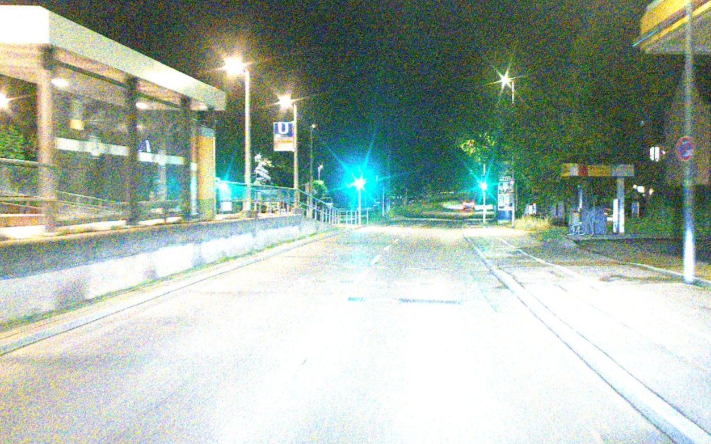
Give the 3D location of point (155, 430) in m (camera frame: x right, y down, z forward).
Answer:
(-1.35, 1.34, 6.34)

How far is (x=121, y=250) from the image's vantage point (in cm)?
1416

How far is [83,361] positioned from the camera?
9.03m

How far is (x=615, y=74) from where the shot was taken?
34.9 meters

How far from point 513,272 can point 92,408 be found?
44.2ft

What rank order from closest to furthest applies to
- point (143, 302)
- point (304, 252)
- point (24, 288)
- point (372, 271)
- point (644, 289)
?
point (24, 288), point (143, 302), point (644, 289), point (372, 271), point (304, 252)

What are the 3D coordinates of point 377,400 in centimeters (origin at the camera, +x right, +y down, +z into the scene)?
(18, 134, 723)

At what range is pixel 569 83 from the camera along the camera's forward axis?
3348cm

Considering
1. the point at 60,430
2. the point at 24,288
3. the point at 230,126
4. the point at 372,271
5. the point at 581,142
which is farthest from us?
the point at 230,126

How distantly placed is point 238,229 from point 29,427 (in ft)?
53.9

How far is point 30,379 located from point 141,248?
273 inches

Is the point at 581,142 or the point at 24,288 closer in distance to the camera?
the point at 24,288

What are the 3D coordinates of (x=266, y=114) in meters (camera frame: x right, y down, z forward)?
(-6.77, -7.84, 70.76)

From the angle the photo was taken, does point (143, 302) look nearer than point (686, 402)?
No

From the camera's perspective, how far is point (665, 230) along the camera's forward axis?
115 ft

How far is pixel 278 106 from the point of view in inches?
2796

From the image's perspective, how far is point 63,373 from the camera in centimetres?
853

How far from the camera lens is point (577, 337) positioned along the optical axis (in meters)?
10.1

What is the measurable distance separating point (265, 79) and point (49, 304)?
6103cm

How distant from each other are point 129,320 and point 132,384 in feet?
14.1

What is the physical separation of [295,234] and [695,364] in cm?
2556

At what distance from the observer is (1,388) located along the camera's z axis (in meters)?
7.74

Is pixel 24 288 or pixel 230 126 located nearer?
pixel 24 288
